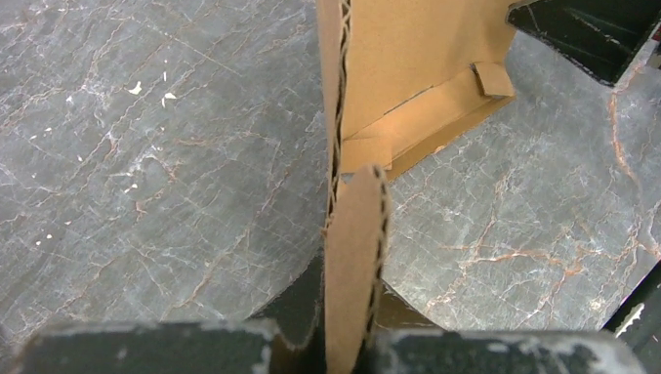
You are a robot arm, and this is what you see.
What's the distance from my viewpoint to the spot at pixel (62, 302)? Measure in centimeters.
Approx. 26.8 centimeters
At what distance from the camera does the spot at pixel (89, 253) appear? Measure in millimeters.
Approx. 278 millimeters
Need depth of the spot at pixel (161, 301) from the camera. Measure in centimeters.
Approx. 27.3 centimeters
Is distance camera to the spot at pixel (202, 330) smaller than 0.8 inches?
Nope
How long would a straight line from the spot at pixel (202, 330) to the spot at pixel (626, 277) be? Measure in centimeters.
Approx. 35.9 centimeters
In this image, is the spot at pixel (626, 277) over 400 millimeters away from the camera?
Nope
